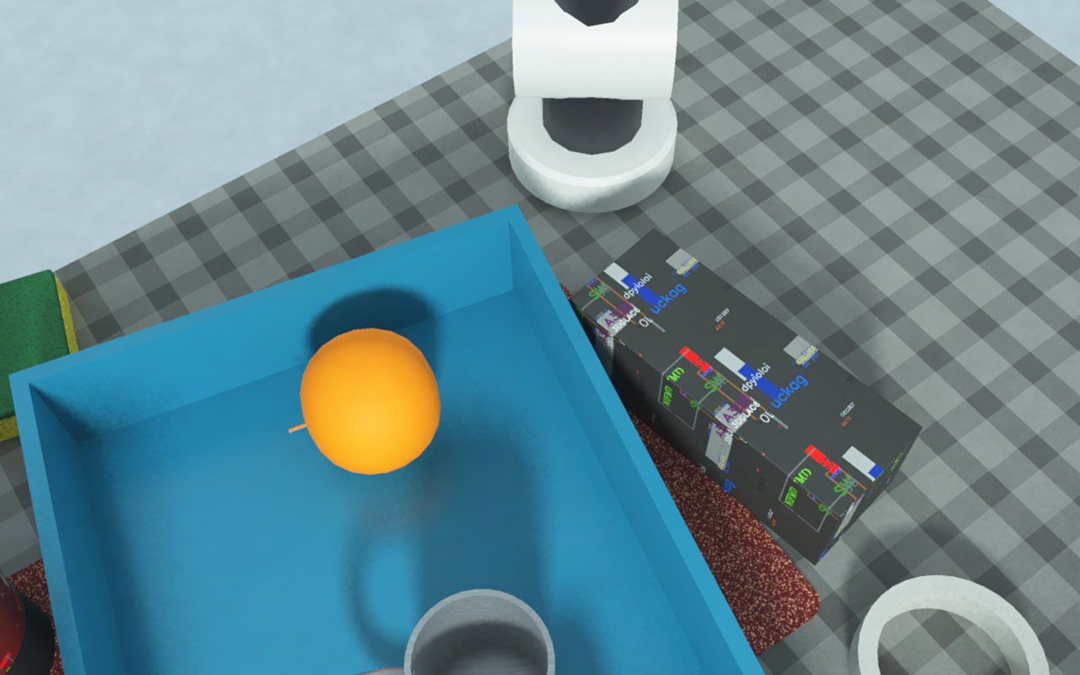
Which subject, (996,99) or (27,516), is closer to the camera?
(27,516)

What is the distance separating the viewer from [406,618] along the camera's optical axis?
60.8 centimetres

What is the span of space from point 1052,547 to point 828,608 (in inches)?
5.27

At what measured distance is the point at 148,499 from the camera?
2.130ft

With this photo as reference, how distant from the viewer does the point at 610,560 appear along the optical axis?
624 mm

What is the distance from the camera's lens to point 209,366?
662 millimetres

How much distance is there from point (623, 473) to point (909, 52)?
1.425 feet

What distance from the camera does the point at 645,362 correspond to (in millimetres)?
617

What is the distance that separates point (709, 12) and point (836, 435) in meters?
0.411

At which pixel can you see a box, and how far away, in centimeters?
(742,394), 60.2 centimeters

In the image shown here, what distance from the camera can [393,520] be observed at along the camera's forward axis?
63.9 centimetres

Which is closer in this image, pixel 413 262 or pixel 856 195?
pixel 413 262

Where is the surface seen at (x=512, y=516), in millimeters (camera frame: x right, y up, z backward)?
(-16, -102, -639)

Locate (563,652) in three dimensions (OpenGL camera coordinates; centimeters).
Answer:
(1.2, -16.8, -59.6)

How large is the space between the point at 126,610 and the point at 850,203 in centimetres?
52.0

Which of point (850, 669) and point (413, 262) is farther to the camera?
point (413, 262)

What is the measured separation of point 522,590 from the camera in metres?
0.615

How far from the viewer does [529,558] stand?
0.625 meters
